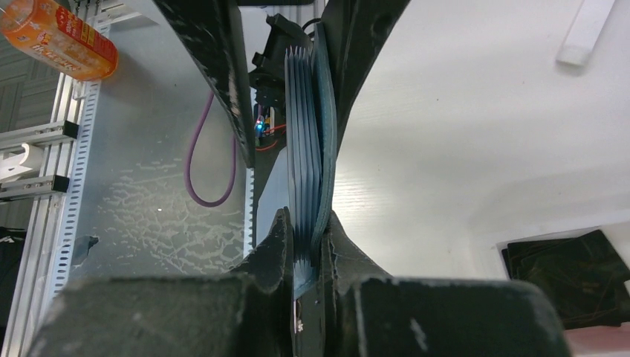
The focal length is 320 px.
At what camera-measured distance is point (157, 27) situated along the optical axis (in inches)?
24.74

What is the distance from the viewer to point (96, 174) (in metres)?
0.584

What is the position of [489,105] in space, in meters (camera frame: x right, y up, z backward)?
(0.224, 0.095, -0.406)

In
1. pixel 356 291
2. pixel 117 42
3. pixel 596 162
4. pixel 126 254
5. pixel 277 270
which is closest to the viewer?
pixel 356 291

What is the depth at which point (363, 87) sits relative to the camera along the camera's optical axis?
46.6 cm

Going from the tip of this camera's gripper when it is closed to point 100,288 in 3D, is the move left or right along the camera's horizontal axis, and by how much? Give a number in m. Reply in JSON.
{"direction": "left", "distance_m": 0.021}

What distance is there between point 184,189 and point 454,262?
1.336ft

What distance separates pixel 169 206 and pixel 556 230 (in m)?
0.528

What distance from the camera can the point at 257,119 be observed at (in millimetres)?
498

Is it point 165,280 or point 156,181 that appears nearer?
point 165,280

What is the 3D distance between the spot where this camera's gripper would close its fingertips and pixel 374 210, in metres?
0.284

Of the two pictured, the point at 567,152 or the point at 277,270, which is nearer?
the point at 277,270

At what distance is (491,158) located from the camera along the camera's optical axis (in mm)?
392

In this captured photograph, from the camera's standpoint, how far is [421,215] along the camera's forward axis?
40.1cm

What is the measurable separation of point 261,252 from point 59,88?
2.660 ft

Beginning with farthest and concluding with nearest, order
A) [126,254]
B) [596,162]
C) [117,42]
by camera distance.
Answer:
[117,42] > [126,254] > [596,162]

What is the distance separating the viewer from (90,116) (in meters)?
0.625

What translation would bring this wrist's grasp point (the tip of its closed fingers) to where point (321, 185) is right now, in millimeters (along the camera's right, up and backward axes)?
(4, 15, 43)

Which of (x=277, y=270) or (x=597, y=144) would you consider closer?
(x=277, y=270)

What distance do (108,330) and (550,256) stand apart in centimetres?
42.1

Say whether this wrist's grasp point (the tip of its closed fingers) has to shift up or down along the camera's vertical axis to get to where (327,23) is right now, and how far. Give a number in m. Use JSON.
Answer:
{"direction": "up", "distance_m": 0.080}

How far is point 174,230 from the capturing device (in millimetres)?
504

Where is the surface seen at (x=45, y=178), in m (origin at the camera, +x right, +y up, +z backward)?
(-0.492, 0.003, -0.584)

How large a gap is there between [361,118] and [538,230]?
10.00 inches

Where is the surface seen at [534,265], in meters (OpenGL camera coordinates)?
(0.239, -0.093, -0.344)

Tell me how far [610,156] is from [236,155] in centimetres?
47.4

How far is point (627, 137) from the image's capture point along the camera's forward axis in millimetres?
355
